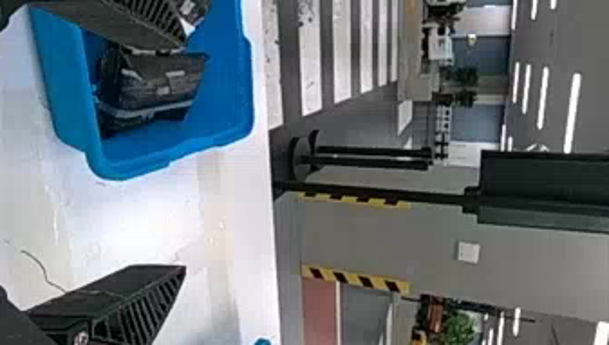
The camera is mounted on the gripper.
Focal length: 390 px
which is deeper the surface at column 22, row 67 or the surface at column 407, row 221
The surface at column 407, row 221.
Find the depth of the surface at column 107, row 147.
Approx. 0.35 m.
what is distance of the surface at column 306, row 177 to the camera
Approx. 2.84 m.
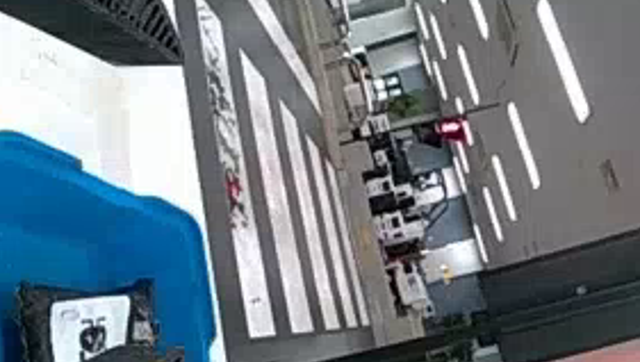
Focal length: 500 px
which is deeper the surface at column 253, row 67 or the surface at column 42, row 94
The surface at column 253, row 67.
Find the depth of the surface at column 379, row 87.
Approx. 8.24 m.
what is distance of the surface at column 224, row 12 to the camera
Approx. 3.83 m.
